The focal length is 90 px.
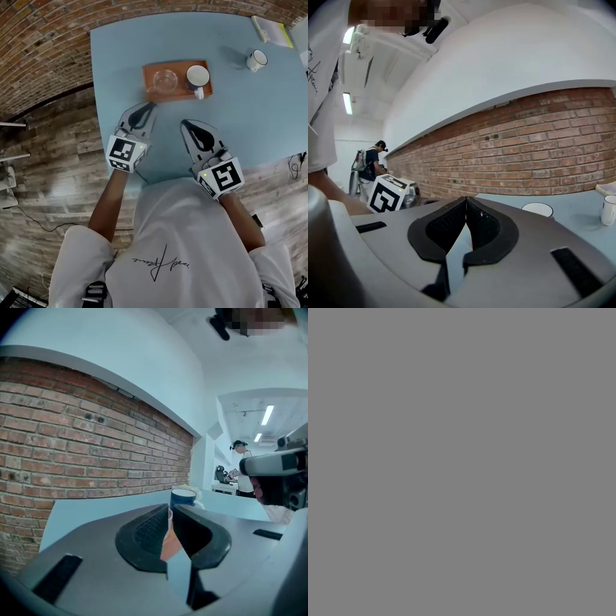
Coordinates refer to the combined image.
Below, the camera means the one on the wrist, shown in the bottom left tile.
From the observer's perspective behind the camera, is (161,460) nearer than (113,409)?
No

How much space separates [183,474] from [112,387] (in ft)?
3.422

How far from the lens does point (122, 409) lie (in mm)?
539

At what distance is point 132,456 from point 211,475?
1.162m

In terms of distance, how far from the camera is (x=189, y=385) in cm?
79.5

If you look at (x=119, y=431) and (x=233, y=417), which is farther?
(x=233, y=417)

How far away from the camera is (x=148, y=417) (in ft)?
2.207

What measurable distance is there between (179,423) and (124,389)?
565 mm

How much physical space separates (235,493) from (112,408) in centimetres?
172.0

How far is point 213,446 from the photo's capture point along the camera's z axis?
3.954 feet

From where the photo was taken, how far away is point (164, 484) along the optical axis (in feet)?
2.685

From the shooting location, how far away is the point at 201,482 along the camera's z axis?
99.3cm

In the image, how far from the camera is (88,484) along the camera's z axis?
1.470ft

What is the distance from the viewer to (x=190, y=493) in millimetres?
243

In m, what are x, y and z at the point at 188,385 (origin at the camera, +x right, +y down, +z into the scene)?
(0.359, -0.861, 0.786)

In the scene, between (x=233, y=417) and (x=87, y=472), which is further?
(x=233, y=417)

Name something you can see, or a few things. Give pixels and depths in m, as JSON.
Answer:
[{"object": "blue mug", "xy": [183, 497], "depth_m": 0.215}]

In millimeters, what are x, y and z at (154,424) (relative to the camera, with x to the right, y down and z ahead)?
(2, -308, 716)
